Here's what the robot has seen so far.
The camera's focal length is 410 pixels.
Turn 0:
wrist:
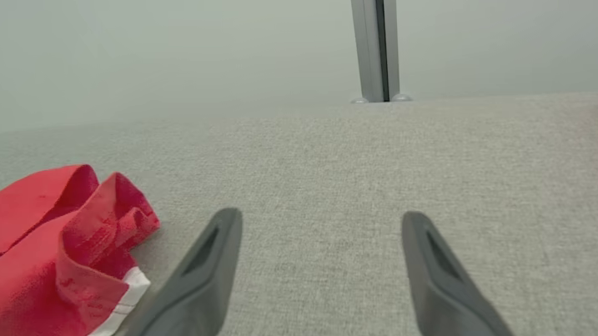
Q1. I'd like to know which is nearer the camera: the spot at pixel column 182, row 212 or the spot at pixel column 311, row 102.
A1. I'd say the spot at pixel column 182, row 212.

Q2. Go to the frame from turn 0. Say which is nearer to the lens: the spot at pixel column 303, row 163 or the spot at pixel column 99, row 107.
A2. The spot at pixel column 303, row 163 is closer to the camera.

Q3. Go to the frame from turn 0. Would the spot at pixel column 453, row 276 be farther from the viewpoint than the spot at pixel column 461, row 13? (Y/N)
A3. N

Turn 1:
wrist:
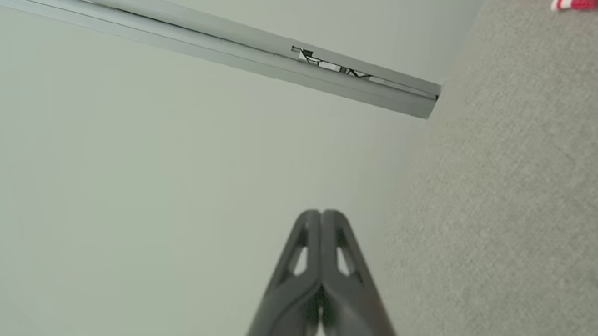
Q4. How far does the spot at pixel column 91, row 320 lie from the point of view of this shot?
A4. That's 39.4 inches.

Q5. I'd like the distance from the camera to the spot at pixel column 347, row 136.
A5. The depth is 29.3 inches.

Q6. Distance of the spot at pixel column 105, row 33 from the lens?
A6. Close to 26.3 inches.

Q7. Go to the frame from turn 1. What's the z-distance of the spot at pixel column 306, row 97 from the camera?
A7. The camera is 28.0 inches from the spot at pixel column 306, row 97.

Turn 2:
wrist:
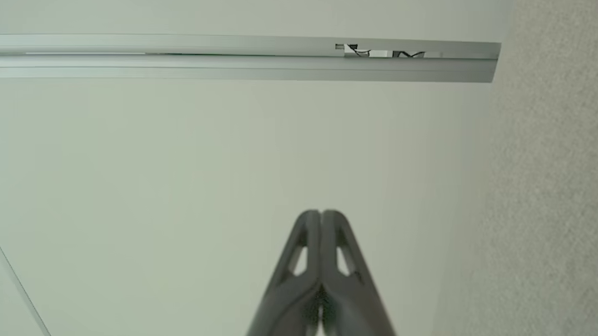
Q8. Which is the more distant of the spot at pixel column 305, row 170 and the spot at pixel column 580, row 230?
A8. The spot at pixel column 305, row 170 is the more distant one.

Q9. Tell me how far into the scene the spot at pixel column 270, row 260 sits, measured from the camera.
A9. Approximately 35.5 inches.

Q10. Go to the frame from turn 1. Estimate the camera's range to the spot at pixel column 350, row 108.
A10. The camera is 28.3 inches from the spot at pixel column 350, row 108.

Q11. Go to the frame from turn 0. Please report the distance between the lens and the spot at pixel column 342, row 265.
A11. It's roughly 8.3 inches from the lens.

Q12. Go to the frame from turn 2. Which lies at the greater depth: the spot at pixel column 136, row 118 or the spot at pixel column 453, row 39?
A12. It would be the spot at pixel column 136, row 118.

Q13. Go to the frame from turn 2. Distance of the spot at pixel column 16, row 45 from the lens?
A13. The spot at pixel column 16, row 45 sits about 27.5 inches away.

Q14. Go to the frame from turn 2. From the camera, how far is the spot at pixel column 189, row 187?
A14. Roughly 32.1 inches.

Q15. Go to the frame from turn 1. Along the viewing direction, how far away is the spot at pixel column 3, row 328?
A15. Maybe 39.8 inches.

